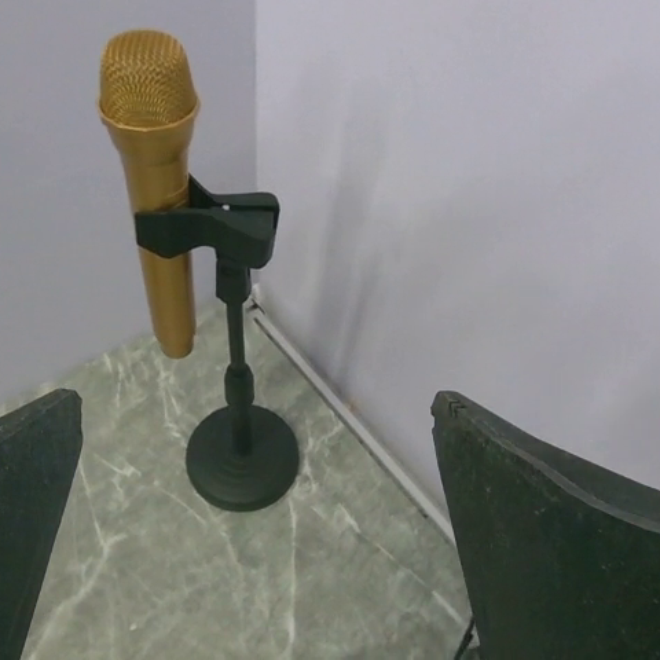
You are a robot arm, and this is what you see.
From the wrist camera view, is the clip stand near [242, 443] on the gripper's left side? Yes
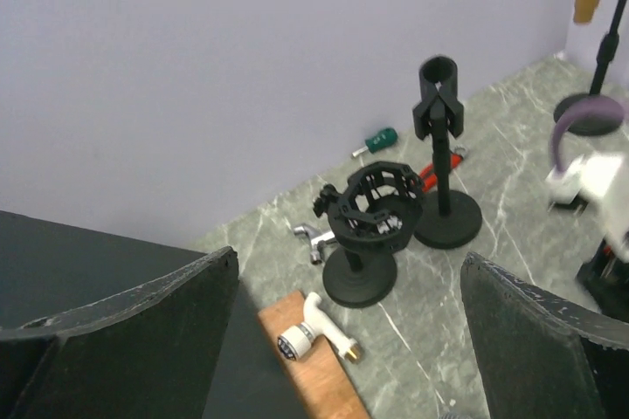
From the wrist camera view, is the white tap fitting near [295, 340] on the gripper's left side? Yes
